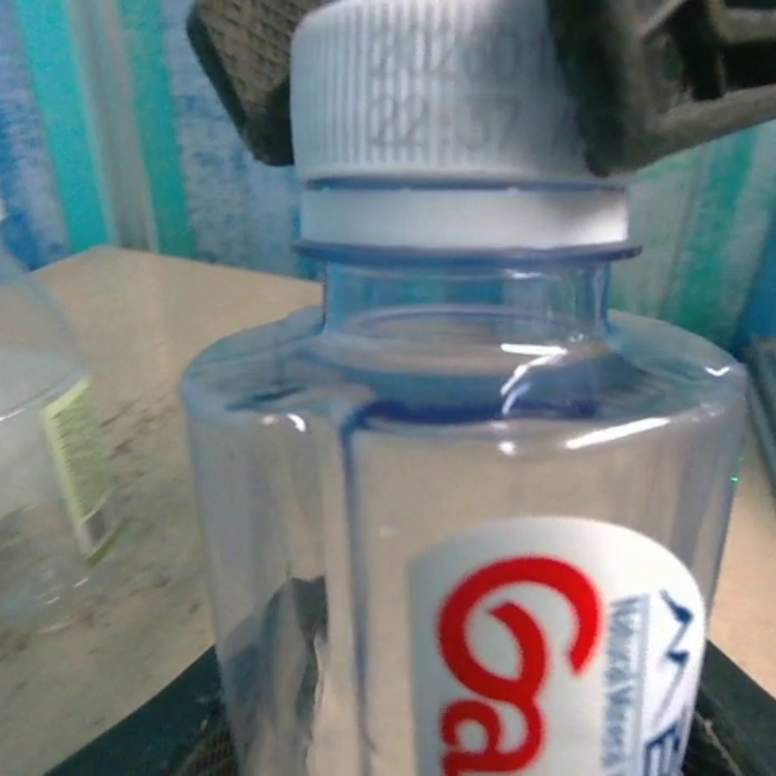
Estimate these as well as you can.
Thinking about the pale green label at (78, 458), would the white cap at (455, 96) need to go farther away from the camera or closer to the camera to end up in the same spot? Farther
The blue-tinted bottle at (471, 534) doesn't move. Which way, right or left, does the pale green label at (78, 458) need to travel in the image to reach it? Right
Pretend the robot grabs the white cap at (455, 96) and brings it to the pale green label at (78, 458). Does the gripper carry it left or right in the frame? Left
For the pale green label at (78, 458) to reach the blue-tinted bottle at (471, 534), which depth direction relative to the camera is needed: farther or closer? Closer
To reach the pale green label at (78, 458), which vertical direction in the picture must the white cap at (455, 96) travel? Down
